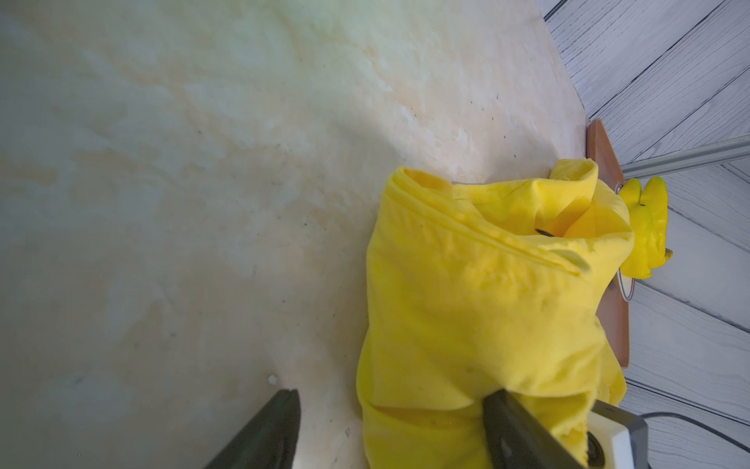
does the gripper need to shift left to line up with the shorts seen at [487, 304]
No
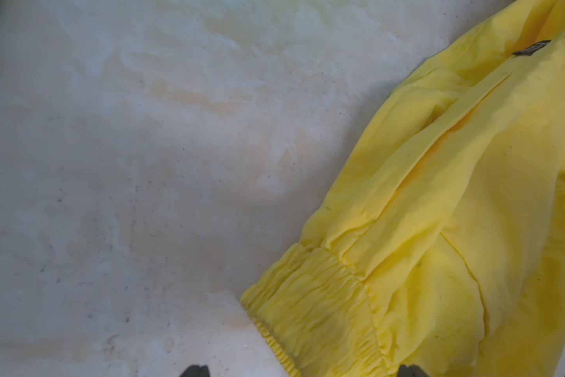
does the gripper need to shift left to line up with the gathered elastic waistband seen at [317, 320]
No
